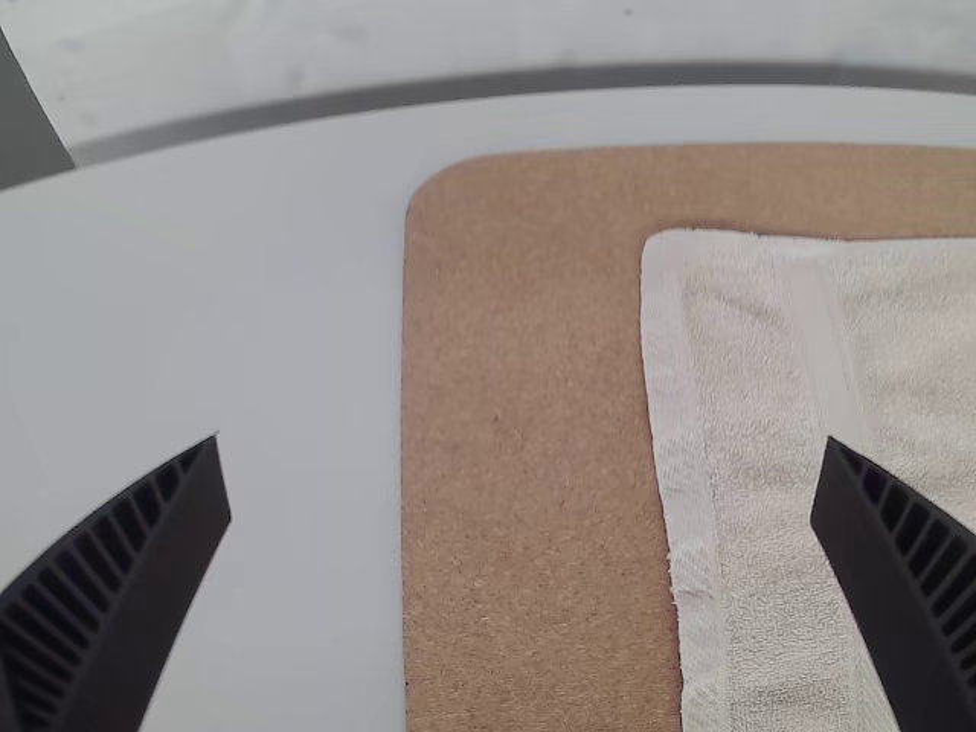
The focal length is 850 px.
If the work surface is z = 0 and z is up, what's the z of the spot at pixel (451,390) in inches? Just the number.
0
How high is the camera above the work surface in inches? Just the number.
11
